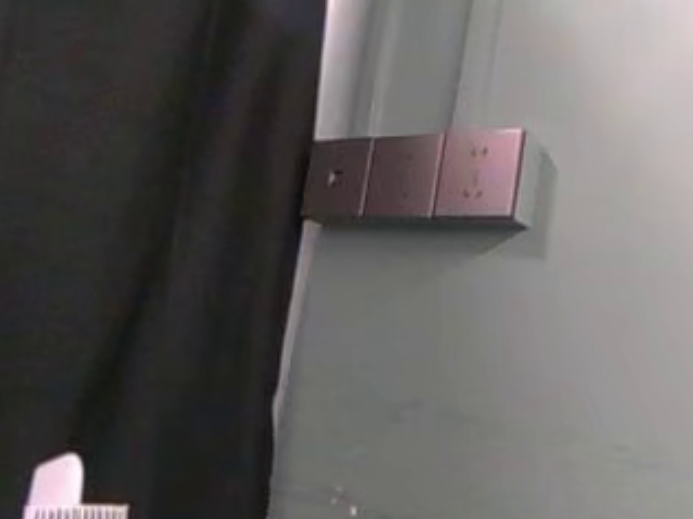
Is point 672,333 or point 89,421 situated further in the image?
point 89,421

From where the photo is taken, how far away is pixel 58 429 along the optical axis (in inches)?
33.81

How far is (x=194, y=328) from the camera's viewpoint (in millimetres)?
918

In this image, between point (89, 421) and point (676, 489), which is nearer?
point (676, 489)

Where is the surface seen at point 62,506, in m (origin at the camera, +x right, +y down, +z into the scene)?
(-0.090, 0.079, 0.287)

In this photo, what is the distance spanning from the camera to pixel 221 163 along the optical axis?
3.087 ft

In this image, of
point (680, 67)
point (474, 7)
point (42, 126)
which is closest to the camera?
point (680, 67)

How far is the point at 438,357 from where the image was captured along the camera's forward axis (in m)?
0.842

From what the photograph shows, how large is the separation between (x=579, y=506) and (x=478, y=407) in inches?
5.21

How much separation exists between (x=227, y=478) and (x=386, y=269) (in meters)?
0.270

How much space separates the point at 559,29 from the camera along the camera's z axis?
0.832 metres

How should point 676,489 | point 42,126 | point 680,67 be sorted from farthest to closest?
point 42,126, point 680,67, point 676,489

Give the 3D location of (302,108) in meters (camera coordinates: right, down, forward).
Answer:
(-0.048, -0.170, 0.988)

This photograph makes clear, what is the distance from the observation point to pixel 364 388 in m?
0.892

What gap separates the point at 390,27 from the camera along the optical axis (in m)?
0.983

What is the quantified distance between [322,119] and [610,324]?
0.425 metres

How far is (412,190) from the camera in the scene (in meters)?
0.860

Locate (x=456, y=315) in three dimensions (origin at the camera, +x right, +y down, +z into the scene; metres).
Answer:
(0.108, 0.055, 0.840)

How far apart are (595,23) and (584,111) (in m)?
0.088

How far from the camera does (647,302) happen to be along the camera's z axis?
719mm

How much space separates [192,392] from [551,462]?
378 mm

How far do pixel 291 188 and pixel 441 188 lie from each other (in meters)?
0.194

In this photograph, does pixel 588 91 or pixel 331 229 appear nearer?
pixel 588 91
